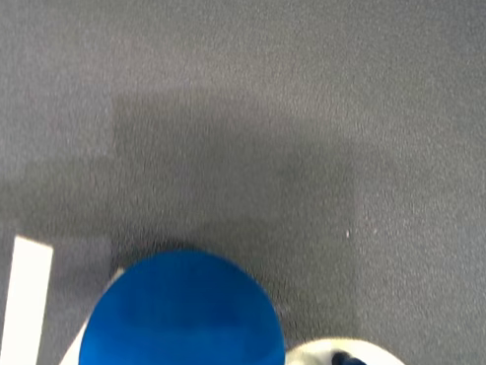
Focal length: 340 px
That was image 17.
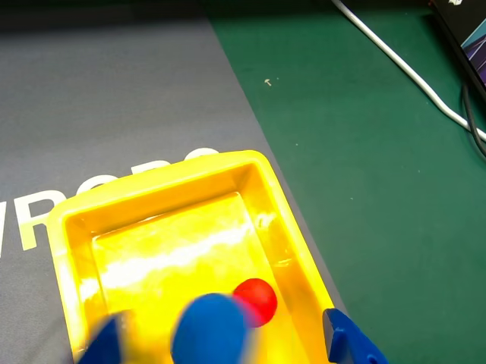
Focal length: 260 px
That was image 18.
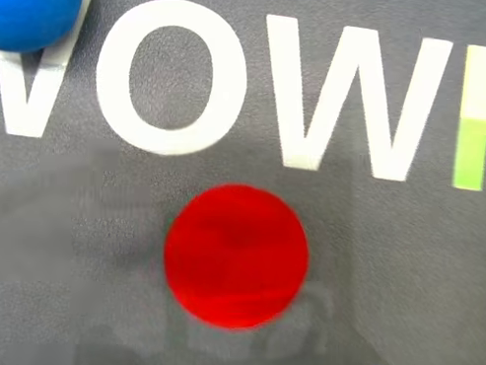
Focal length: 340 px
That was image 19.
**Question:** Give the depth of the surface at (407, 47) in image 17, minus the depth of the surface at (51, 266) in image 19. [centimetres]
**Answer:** 2.3 centimetres

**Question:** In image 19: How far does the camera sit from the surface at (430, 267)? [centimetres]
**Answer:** ~10.2 centimetres

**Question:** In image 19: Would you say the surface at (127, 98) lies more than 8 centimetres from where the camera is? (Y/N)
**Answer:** Y

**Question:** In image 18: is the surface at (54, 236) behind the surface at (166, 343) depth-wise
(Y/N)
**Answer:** N

